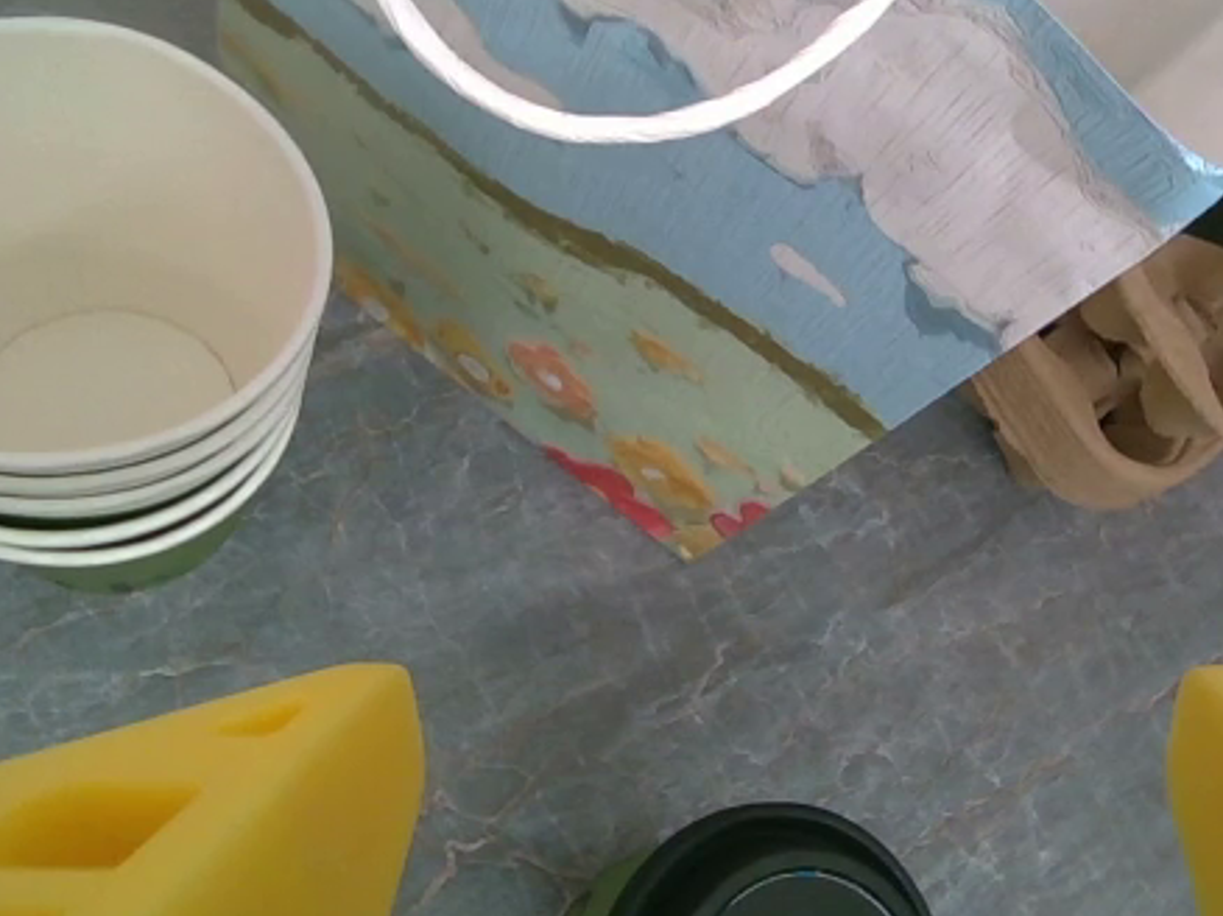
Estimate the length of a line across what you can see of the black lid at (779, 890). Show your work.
Physical size ≈ 7.0 cm
Endpoints: (626, 890), (914, 890)
Size in the image = 914 - 626 = 288 px
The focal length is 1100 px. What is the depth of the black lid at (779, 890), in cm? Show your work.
Distance from the camera = focal length * physical size / size in the image = 1100 * 7.0 / 288 = 26.7 cm
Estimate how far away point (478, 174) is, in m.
0.28
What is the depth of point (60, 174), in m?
0.23
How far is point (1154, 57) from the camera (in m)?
0.26
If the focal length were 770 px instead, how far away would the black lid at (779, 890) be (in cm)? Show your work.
Distance from the camera = focal length * physical size / size in the image = 770 * 7.0 / 288 = 18.7 cm
